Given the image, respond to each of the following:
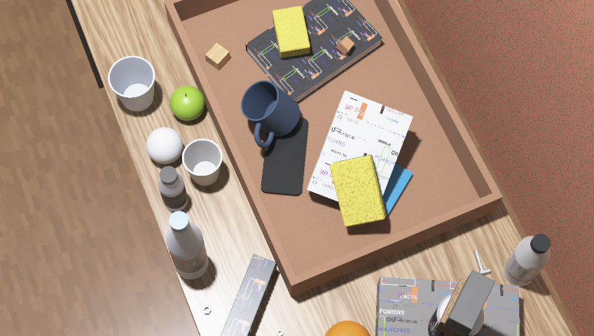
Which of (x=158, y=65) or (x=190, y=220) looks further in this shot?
(x=158, y=65)

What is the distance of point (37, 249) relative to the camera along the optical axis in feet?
8.330

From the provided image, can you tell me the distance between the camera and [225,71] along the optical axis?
1890 millimetres

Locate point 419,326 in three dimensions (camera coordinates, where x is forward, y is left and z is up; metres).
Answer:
(1.656, -0.205, -0.264)

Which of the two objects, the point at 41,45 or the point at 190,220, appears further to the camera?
the point at 41,45

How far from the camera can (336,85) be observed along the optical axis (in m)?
1.882

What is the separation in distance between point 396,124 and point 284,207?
0.250 m

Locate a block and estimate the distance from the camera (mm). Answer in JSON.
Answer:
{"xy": [469, 304], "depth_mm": 1448}

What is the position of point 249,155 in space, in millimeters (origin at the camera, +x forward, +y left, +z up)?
(1825, 87, 22)

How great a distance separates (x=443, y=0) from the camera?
252.8 cm

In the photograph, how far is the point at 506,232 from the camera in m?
1.780

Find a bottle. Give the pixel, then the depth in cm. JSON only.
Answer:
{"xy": [172, 189], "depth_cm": 169.6}

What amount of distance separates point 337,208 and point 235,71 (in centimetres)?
33.4

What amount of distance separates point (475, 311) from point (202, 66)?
0.745 metres

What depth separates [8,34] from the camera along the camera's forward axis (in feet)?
9.090

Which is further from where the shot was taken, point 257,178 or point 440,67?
point 440,67

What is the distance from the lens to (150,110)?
1860mm

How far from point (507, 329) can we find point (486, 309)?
1.87 inches

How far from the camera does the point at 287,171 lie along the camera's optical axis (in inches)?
71.11
